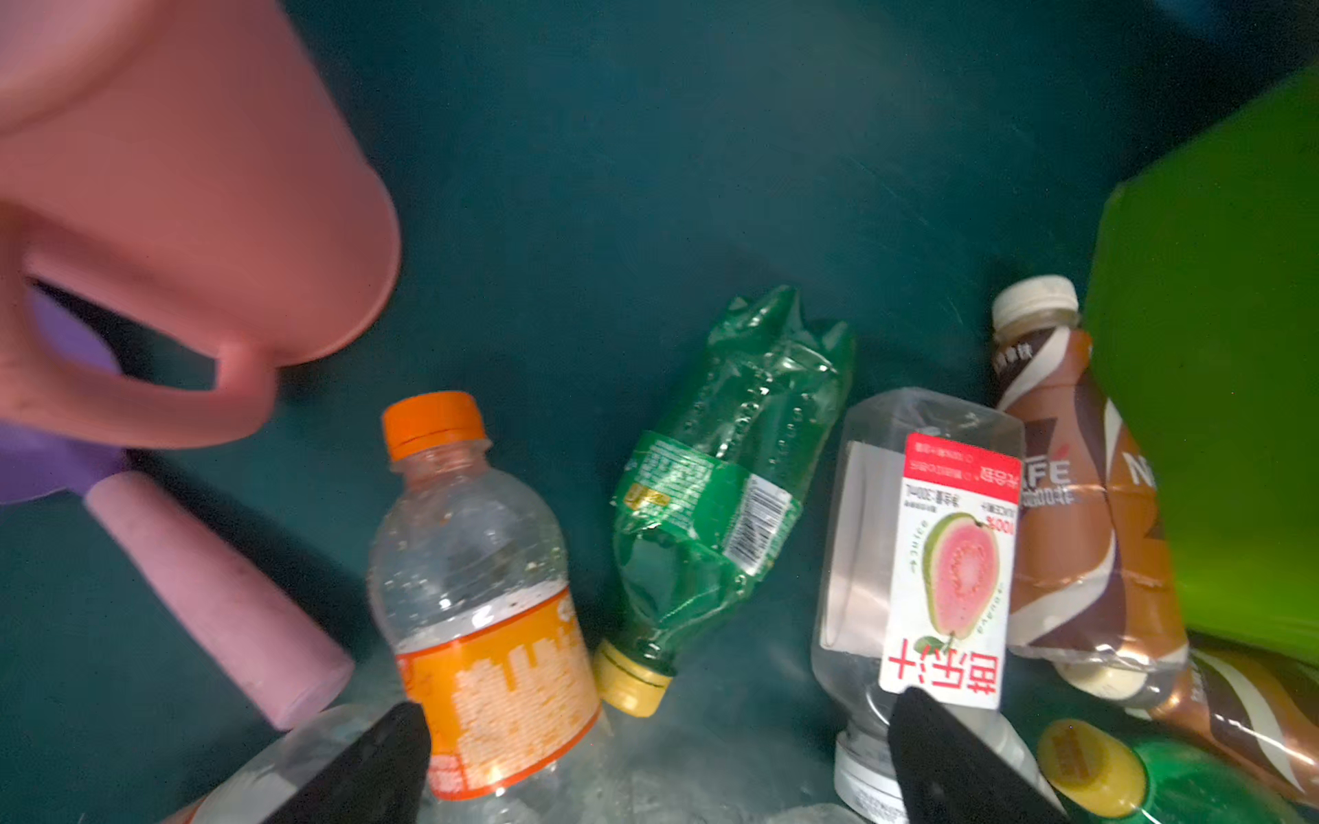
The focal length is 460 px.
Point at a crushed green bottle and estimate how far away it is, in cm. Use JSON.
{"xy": [714, 500], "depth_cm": 17.4}
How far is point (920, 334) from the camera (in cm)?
23.8
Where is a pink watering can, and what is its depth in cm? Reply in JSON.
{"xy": [178, 215], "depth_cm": 10.2}
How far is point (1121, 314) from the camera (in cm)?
24.3
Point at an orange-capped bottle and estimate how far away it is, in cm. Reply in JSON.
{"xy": [470, 571], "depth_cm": 13.7}
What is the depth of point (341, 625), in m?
0.177
